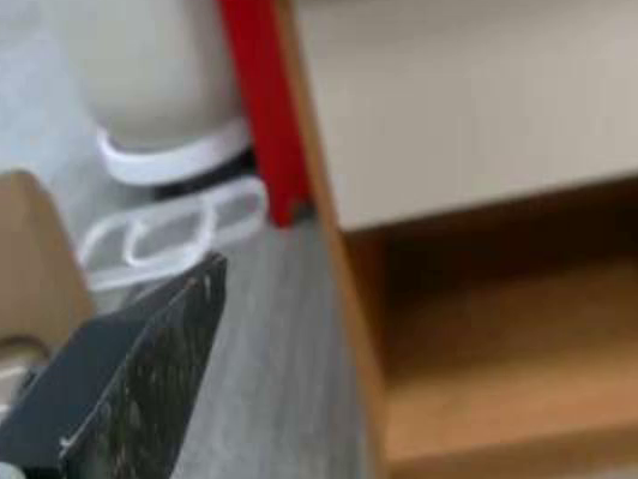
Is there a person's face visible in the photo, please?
No, there isn't.
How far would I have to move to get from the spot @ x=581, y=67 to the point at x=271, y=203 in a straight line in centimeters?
About 70.3 cm.
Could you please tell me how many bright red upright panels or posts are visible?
There is one bright red upright piece visible.
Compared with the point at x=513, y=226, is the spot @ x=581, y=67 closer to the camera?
Yes
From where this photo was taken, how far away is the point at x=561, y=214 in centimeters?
Looks like 74.5 cm.
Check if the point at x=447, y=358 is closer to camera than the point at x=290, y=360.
Yes
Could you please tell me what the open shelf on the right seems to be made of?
Wood or wood-look board
